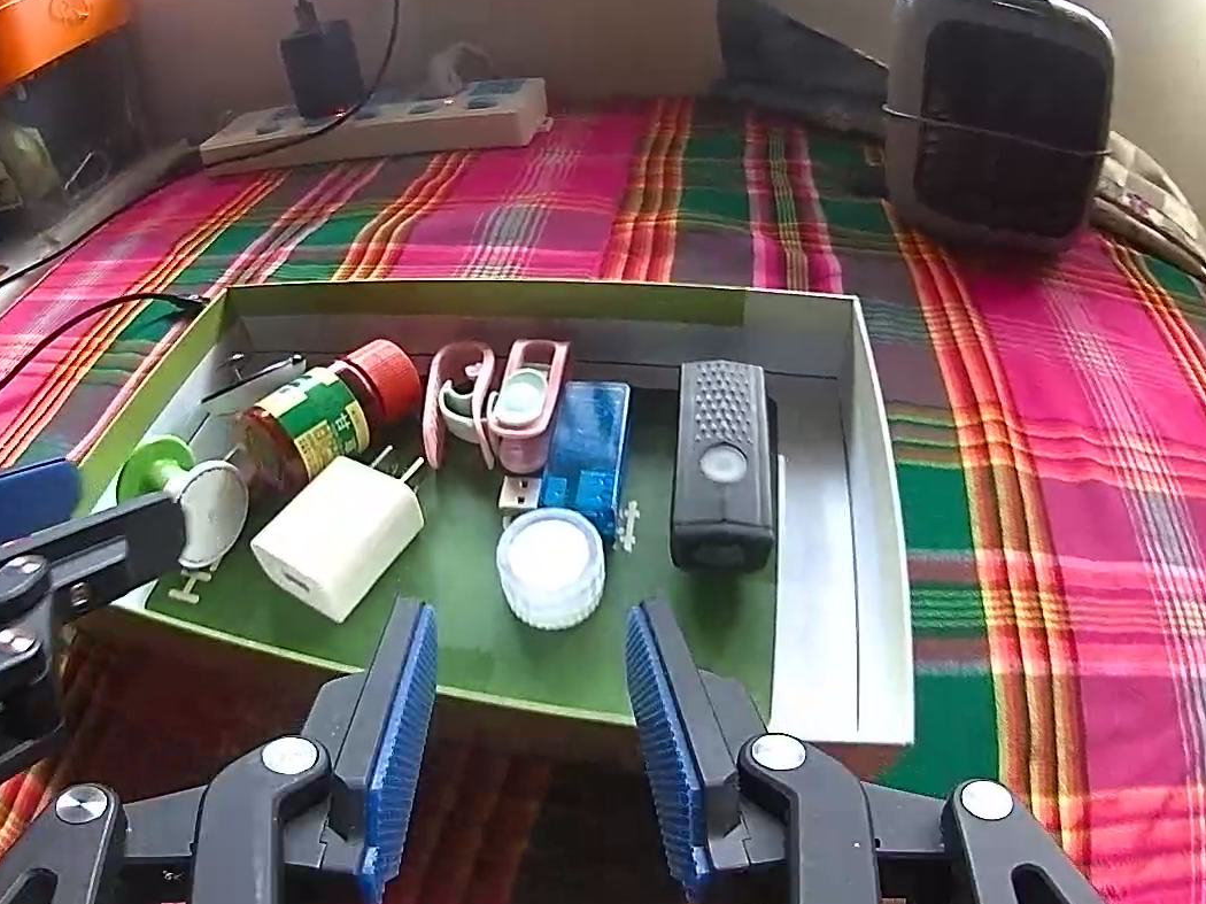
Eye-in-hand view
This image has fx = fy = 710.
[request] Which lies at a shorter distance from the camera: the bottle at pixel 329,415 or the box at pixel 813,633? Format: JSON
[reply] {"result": "box"}
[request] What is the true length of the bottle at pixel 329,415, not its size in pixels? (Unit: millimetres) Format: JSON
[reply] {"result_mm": 63}
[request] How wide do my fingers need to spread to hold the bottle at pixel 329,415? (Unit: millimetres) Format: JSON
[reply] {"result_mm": 30}
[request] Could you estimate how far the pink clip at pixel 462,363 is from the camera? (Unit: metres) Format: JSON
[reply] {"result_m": 0.244}
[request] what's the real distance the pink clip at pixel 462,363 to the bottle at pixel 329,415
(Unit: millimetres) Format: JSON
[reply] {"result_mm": 54}
